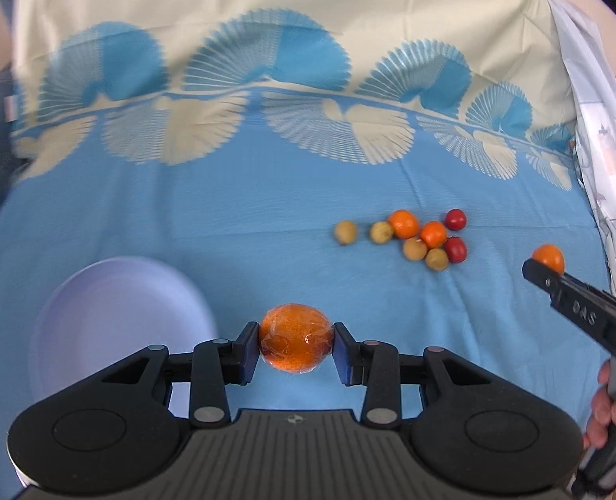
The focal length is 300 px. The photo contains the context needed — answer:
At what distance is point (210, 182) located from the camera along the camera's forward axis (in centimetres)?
34.0

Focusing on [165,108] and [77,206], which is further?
[165,108]

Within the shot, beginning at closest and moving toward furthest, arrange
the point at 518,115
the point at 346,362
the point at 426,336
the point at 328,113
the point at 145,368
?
the point at 145,368, the point at 346,362, the point at 426,336, the point at 328,113, the point at 518,115

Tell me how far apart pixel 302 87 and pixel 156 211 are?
279mm

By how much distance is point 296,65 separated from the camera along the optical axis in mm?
392

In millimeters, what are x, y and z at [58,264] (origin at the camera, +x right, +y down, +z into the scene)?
(-282, 15, 244)

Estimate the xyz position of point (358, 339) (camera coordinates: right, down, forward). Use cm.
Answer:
(4.9, 8.5, 26.9)

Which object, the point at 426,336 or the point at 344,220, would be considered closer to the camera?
the point at 426,336

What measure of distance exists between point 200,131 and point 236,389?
34.0 centimetres

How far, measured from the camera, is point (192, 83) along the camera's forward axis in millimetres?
390

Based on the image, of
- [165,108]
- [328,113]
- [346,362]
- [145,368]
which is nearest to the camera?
[145,368]

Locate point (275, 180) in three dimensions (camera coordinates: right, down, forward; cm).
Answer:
(-4.0, -8.7, 35.8)

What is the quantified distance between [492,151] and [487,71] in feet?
0.576

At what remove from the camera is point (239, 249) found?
0.301 m

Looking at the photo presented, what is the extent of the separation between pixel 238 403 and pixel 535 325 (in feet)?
1.262

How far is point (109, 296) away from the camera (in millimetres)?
237

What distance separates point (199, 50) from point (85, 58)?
0.198 m

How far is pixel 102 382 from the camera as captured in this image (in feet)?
0.198

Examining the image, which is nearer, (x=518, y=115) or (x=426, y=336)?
(x=426, y=336)

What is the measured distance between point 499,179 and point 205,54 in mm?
549

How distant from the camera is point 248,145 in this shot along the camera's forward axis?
0.384 meters

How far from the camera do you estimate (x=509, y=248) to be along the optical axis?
37.0 centimetres

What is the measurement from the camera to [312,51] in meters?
0.385
